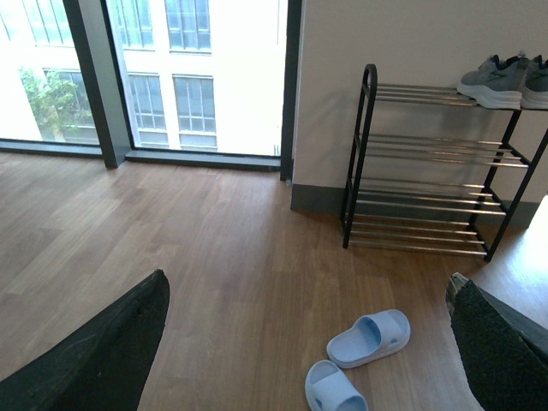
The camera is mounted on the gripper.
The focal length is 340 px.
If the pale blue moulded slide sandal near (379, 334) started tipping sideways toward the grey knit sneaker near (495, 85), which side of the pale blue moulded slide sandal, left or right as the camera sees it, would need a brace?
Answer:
Right
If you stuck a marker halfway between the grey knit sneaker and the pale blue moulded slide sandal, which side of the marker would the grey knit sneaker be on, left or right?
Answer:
Right
